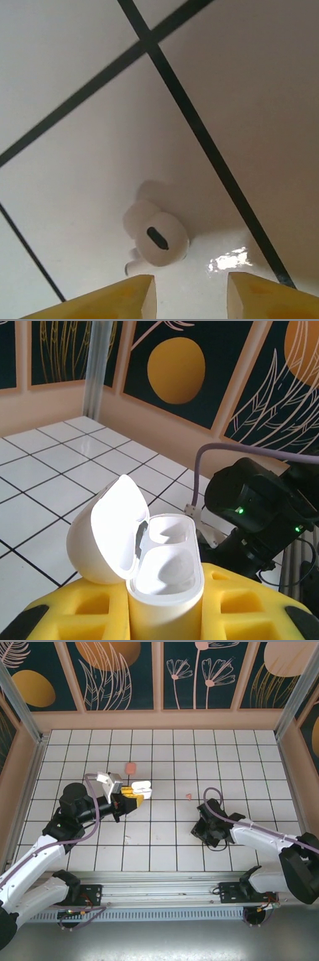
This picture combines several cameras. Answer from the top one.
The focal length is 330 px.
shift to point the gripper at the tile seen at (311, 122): 28 mm to the right, 47 mm up
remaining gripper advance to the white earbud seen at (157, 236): 11 mm
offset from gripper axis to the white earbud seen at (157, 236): 10 mm to the left, 10 mm up
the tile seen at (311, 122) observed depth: 79 mm
